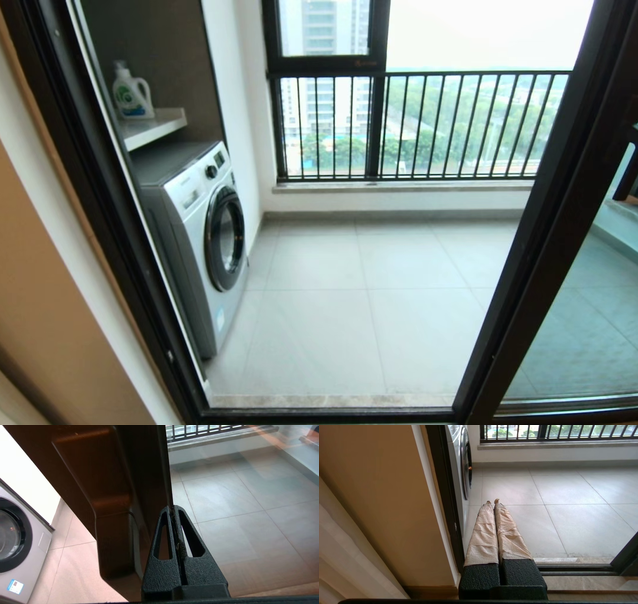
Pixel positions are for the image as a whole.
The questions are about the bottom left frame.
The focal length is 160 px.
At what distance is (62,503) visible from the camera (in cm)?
176.3

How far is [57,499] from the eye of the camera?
1.71m

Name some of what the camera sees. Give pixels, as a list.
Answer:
- handle [109,507]
